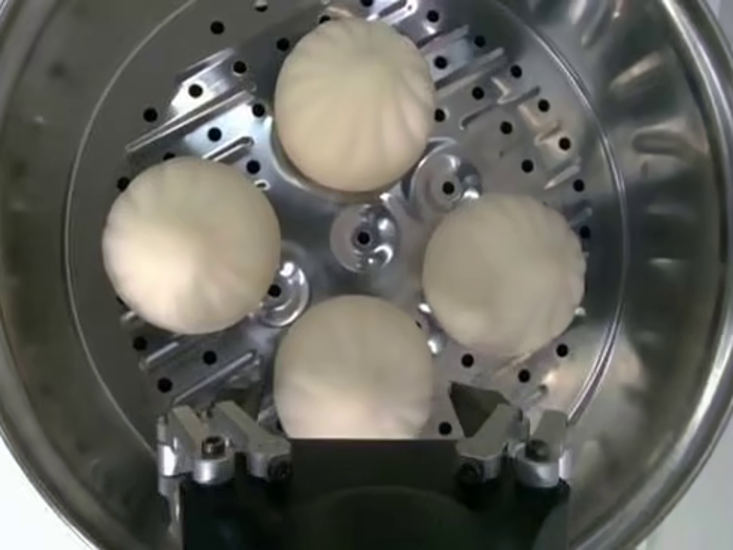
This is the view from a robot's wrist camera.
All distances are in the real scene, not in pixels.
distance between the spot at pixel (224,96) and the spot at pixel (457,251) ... 13.4 centimeters
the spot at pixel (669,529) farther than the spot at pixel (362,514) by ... 29.2 centimeters
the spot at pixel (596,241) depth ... 25.2 centimeters
